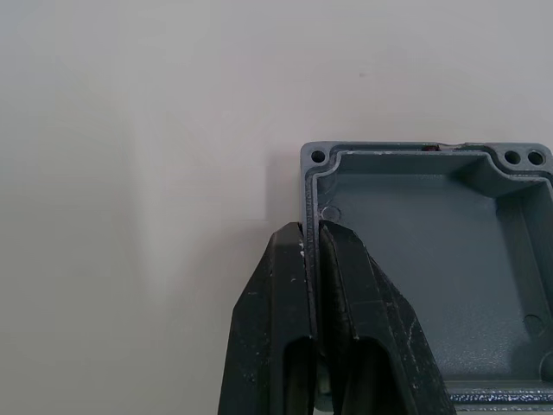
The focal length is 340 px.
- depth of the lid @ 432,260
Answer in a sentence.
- The depth is 3.8 inches.
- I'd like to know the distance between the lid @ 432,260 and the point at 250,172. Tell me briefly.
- About 2.5 inches, straight-line.
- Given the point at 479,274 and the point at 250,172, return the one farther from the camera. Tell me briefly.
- The point at 250,172, I'd say.
